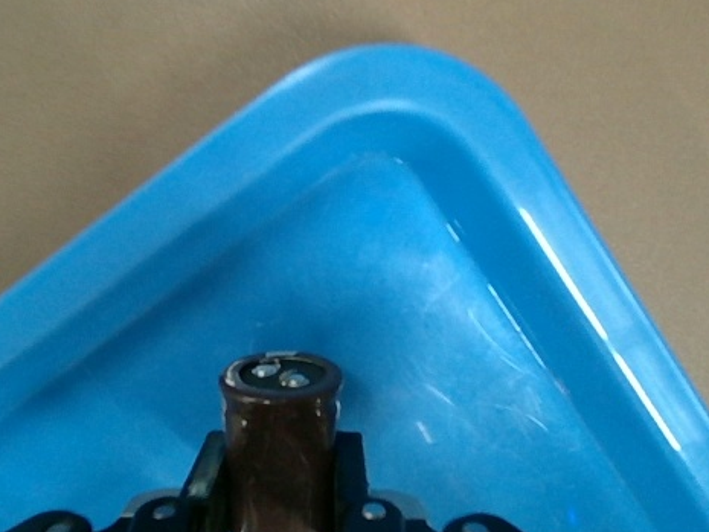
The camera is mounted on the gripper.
- closest to cam between point [551, 127] and the blue tray at [392, 75]?
- The blue tray at [392, 75], by the look of it.
- closest to cam between point [537, 92] and point [482, 98]?
- Point [482, 98], by the look of it.
- closest to cam between point [593, 188] and the capacitor at [281, 487]?
- The capacitor at [281, 487], by the look of it.
- closest to cam between point [616, 508] and point [554, 205]?
- Point [554, 205], by the look of it.
- Tell me the distance between the camera and point [261, 471]. A rough figure will do.
- Roughly 5 inches from the viewpoint.
- Using depth, how far is the blue tray at [392, 75] from the capacitor at [281, 487]? A rough figure will do.
- Roughly 4 inches in a straight line.
